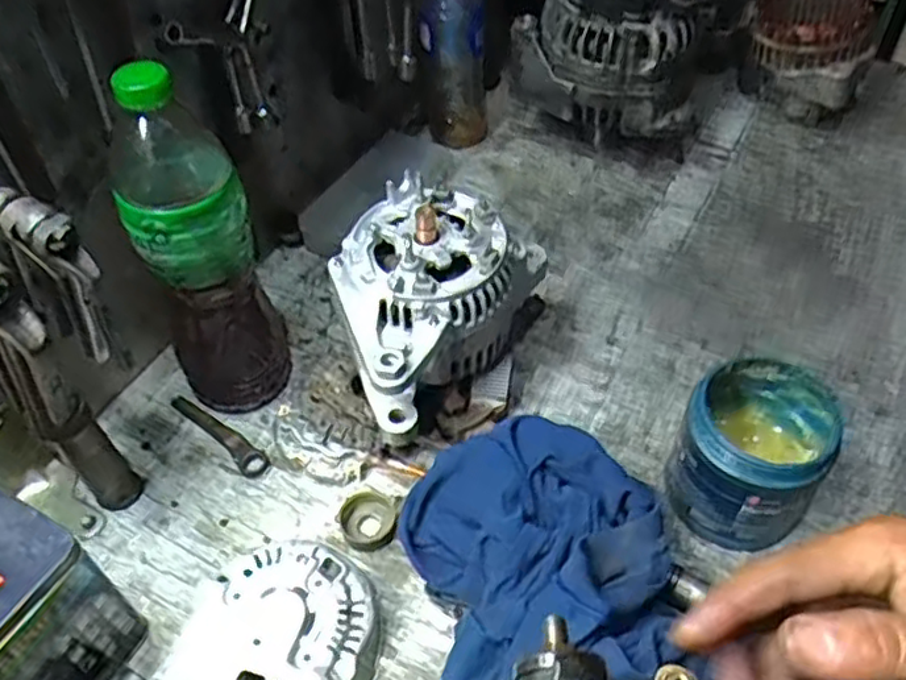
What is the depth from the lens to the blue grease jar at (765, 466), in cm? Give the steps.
Edge pixels: (788, 362), (721, 548)
Real size across the line of sight ≈ 13.1 cm
Size in pixels = √((788 − 721)² + (548 − 362)²) = 198 px
Focal length ≈ 780 px
Distance from the camera = focal length × real size ÷ size in pixels = 780 × 13.1 ÷ 198 = 51.6 cm
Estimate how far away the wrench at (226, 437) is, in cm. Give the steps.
Edge pixels: (171, 399), (264, 472)
Real size across the line of sight ≈ 9.0 cm
Size in pixels = √((264 − 171)² + (472 − 399)²) = 118 px
Distance from the camera = focal length × real size ÷ size in pixels = 780 × 9.0 ÷ 118 = 59.5 cm
